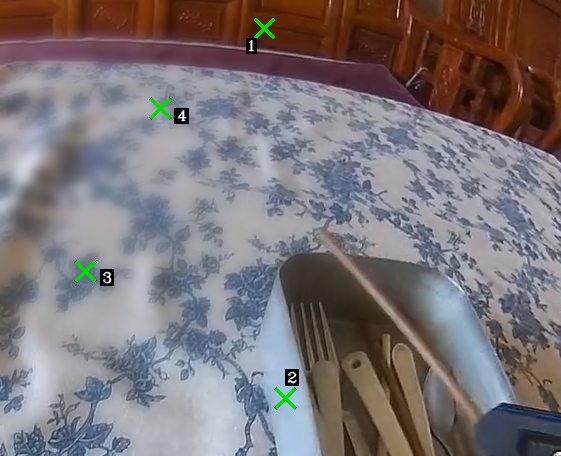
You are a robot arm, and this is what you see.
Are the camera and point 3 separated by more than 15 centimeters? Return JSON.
{"answer": true}
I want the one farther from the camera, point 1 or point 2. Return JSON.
{"answer": "point 1"}
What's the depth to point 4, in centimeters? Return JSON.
{"answer_cm": 53.4}
